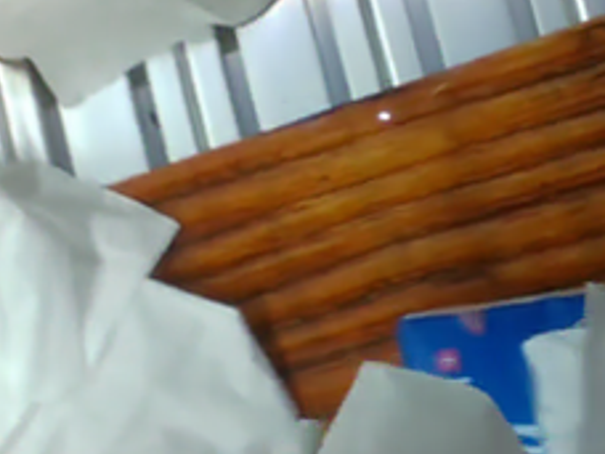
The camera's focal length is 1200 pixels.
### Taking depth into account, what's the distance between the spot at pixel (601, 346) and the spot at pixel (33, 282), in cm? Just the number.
21.3

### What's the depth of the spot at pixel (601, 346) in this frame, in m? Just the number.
0.399

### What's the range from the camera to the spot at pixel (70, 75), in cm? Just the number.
48.7

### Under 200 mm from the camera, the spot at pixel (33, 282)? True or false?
false

